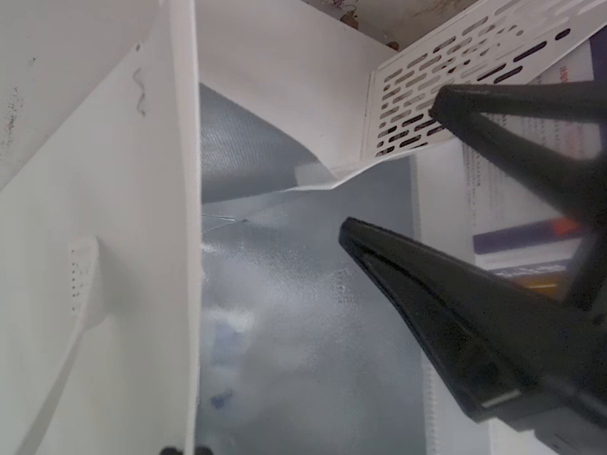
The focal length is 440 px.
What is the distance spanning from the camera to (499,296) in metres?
0.156

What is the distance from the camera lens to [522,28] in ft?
1.460

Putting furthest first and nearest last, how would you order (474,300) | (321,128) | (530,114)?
(321,128)
(530,114)
(474,300)

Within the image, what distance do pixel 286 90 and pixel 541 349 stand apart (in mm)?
411

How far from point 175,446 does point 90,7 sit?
410mm

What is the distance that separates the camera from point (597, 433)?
0.144 meters

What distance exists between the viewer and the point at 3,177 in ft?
0.995

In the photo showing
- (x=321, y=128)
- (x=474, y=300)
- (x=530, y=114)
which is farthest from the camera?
(x=321, y=128)

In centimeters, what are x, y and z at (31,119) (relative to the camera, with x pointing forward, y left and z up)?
(32.5, 22.7, 8.6)

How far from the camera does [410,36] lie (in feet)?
2.211

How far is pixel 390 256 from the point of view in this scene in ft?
0.550

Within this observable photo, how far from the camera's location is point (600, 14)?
39.5cm

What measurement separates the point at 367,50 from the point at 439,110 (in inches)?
17.03

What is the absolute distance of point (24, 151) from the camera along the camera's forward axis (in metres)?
0.317

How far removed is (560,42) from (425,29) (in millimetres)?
278

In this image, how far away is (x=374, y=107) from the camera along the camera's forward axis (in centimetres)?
56.5

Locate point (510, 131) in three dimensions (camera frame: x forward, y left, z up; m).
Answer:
(0.203, -0.078, 0.036)

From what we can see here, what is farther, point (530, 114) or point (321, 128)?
point (321, 128)

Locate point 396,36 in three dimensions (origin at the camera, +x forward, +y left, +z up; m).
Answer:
(0.670, -0.121, 0.253)

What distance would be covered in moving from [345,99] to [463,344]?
435mm

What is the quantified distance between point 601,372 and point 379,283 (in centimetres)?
6.2

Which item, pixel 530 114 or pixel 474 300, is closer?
pixel 474 300
